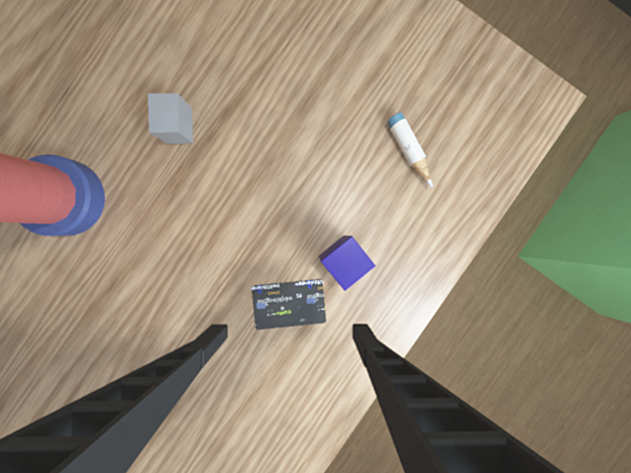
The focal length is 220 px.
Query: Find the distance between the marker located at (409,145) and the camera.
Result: approx. 25.2 cm
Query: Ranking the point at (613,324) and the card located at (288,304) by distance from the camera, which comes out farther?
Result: the point at (613,324)
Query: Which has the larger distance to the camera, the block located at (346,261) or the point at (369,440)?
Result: the point at (369,440)
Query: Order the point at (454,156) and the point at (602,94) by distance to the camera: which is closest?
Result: the point at (454,156)
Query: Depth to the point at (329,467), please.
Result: approx. 110.1 cm
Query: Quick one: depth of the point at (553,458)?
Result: approx. 111.8 cm
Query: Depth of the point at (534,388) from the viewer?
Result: approx. 111.1 cm
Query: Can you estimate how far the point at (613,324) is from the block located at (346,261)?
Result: approx. 176.8 cm
